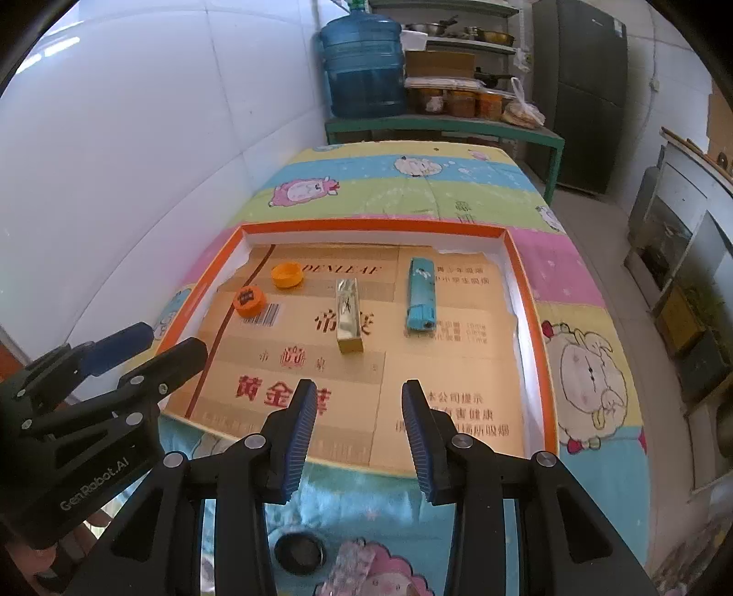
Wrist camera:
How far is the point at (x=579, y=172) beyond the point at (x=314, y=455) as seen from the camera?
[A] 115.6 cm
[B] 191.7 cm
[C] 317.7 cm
[A] 115.6 cm
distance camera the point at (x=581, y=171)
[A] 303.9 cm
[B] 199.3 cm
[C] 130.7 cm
[C] 130.7 cm
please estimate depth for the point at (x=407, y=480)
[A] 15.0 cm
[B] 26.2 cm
[A] 15.0 cm
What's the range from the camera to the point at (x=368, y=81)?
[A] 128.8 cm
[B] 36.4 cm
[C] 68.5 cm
[C] 68.5 cm
